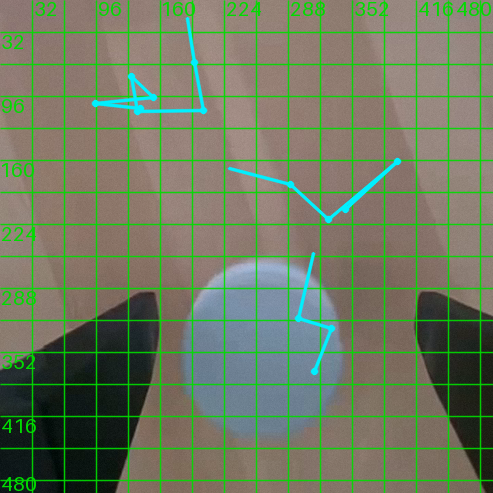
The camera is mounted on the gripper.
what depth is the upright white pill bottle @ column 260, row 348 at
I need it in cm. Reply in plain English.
Along the camera's viewing axis, the upright white pill bottle @ column 260, row 348 is 9.4 cm out.
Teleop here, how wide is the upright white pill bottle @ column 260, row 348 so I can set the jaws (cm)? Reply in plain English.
Side to side, the width of the upright white pill bottle @ column 260, row 348 is about 3.5 cm.
